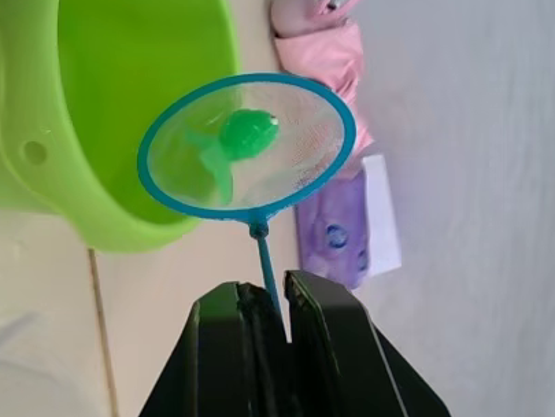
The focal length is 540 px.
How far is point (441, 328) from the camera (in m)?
0.717
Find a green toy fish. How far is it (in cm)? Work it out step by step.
Location: (235, 133)
Opposite edges: (207, 169), (276, 135)
Apparent span = sqrt((276 - 207)^2 + (169 - 135)^2) = 77 px
Real span ≈ 2.6 cm
Distance from the camera = focal length * real span / apparent span = 540 * 2.6 / 77 = 18.2 cm
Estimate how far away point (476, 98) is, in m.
0.611
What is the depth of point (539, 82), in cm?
57.9
